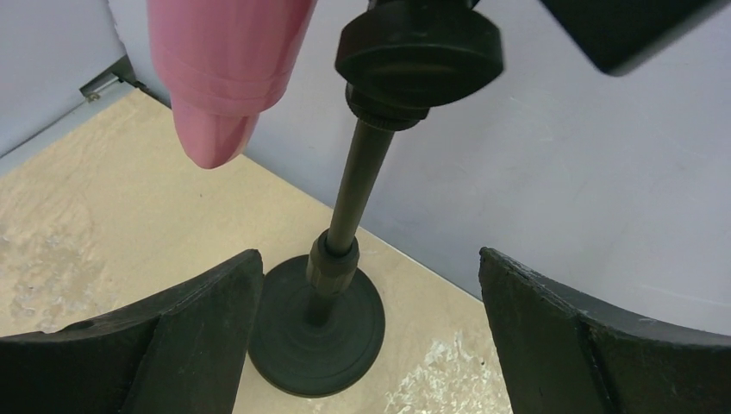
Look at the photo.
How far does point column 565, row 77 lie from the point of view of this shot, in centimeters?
20.0 centimeters.
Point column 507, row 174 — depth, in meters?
0.264 meters.
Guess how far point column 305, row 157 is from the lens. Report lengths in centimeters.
35.6 centimeters.
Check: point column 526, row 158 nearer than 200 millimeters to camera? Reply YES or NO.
NO.
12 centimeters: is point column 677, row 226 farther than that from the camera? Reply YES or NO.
YES.
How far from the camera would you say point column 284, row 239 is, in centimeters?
33.0 centimeters.
